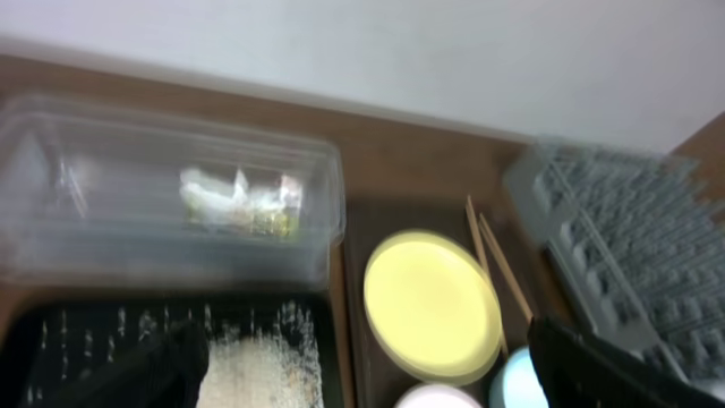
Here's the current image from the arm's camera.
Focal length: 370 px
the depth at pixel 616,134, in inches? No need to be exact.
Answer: 33
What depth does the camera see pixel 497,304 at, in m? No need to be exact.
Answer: 0.48
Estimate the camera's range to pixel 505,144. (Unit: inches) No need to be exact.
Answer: 30
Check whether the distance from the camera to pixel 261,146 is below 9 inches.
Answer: nope
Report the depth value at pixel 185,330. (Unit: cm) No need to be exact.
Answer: 9
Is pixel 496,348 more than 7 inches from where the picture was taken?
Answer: yep
